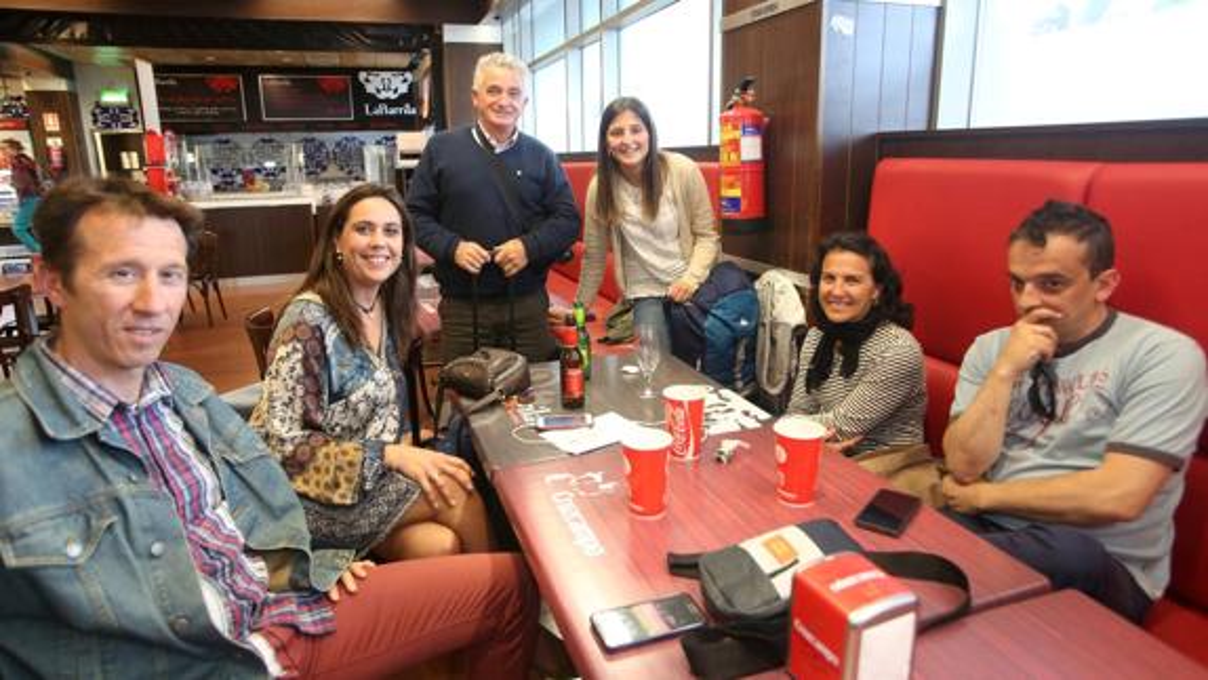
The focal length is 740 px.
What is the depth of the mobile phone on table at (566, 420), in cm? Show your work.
Edge pixels: (535, 422), (591, 420)
True size ≈ 13.9 cm
Size in the image = √((591 - 535)² + (422 - 420)²) = 56 px
Distance from the camera = focal length × true size / size in the image = 740 × 13.9 / 56 = 183.7 cm
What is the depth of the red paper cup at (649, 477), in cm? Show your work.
Edge pixels: (647, 427), (642, 516)
True size ≈ 16.0 cm
Size in the image = √((647 - 642)² + (516 - 427)²) = 89 px
Distance from the camera = focal length × true size / size in the image = 740 × 16.0 / 89 = 133.0 cm
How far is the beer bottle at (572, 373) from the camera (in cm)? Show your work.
Edge pixels: (572, 345), (573, 409)
True size ≈ 17.1 cm
Size in the image = √((573 - 572)² + (409 - 345)²) = 64 px
Distance from the camera = focal length × true size / size in the image = 740 × 17.1 / 64 = 197.7 cm
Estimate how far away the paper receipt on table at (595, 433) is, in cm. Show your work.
Edge pixels: (552, 446), (634, 421)
True size ≈ 20.2 cm
Size in the image = √((634 - 552)² + (446 - 421)²) = 86 px
Distance from the camera = focal length × true size / size in the image = 740 × 20.2 / 86 = 173.8 cm
